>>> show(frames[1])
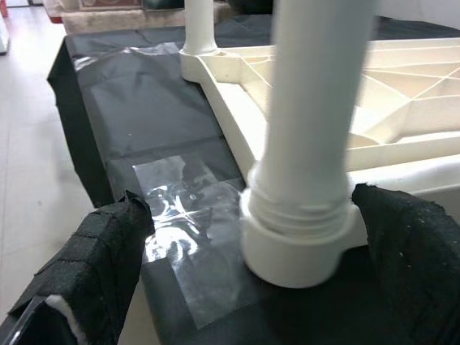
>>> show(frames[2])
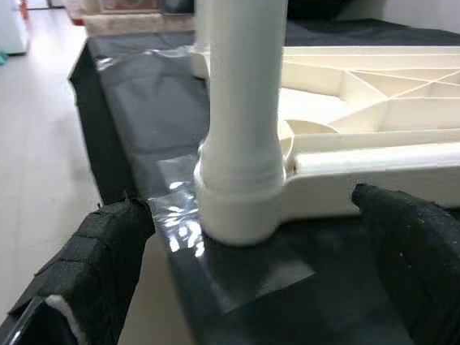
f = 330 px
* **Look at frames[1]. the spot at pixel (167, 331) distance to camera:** 15.5 cm
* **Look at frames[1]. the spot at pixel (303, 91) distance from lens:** 12.5 cm
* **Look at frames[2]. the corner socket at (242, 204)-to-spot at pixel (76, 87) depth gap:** 61.7 cm
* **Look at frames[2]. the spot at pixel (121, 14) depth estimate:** 104.4 cm
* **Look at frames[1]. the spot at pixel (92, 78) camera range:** 46.1 cm
